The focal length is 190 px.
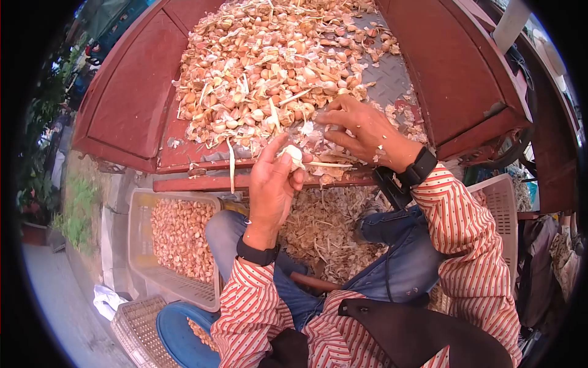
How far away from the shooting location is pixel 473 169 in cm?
65.0

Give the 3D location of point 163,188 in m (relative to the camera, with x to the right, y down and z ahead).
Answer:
(-0.331, -0.001, 0.346)

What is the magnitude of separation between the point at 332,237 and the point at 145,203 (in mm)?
894

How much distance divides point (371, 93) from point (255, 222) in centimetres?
34.1

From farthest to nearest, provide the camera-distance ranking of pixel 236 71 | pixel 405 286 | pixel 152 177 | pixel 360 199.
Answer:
pixel 152 177 > pixel 360 199 > pixel 236 71 > pixel 405 286

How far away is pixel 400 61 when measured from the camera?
35.1cm

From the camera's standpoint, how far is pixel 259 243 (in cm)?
25.0

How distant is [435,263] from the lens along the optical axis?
0.251 m

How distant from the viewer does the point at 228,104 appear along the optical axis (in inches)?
13.24

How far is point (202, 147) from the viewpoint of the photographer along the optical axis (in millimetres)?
348

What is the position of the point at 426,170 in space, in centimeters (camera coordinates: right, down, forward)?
(14.9, -2.3, 19.9)

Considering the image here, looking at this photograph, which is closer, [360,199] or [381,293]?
[381,293]

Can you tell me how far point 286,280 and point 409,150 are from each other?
1.266 ft

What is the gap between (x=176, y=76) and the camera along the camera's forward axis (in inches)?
14.62

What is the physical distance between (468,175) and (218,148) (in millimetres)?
1042

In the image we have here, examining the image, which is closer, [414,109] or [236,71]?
[414,109]

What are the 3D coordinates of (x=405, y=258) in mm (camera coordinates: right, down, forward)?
(189, 132, 303)

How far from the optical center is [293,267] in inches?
23.43

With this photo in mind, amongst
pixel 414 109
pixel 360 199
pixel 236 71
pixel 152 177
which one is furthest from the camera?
pixel 152 177

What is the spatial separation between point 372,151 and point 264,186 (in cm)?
14.5

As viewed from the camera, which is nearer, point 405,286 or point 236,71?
point 405,286

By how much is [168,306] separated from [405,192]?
30.83 inches

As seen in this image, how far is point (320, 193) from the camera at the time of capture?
660 mm
